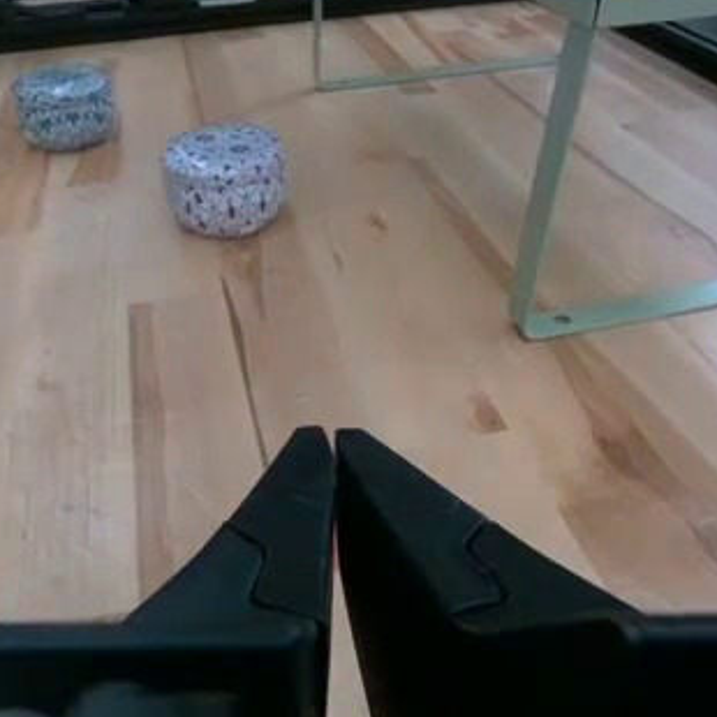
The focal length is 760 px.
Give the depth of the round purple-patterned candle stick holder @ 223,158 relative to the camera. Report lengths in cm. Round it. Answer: Roughly 36 cm
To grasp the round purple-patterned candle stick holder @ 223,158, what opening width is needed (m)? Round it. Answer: Roughly 0.06 m
